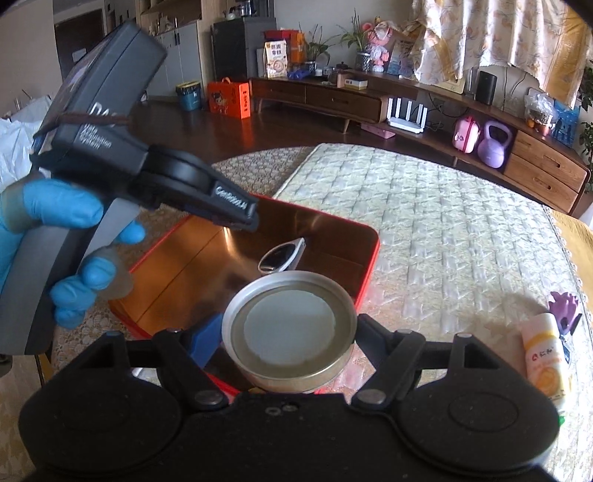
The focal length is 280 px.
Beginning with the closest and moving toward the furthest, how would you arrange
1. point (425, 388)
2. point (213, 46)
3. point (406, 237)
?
point (425, 388)
point (406, 237)
point (213, 46)

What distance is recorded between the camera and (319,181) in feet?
1.38

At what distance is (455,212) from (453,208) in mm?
13

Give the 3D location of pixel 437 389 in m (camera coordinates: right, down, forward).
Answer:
(0.035, 0.033, 0.054)

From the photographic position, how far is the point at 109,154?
9.9cm

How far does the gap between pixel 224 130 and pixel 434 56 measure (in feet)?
5.25

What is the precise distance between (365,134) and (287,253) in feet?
6.01

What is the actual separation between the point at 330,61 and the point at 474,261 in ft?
6.91

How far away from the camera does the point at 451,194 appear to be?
1.333ft

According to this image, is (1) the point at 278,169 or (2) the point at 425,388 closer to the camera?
(2) the point at 425,388

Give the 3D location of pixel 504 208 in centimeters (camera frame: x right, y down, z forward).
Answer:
(38.6, -8.2, 38.6)

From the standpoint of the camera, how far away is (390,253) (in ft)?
1.02

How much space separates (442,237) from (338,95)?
1640 millimetres

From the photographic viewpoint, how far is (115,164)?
104mm

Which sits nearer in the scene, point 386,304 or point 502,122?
point 386,304

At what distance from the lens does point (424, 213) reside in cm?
36.8

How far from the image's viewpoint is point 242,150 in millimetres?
1656

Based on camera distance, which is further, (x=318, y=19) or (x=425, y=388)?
(x=318, y=19)

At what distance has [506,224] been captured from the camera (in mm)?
354

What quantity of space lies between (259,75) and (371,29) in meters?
1.00

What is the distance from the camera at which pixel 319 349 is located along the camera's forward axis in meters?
0.12

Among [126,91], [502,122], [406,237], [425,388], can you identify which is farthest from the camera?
[502,122]

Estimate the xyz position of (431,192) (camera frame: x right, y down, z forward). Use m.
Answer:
(0.232, -0.100, 0.407)
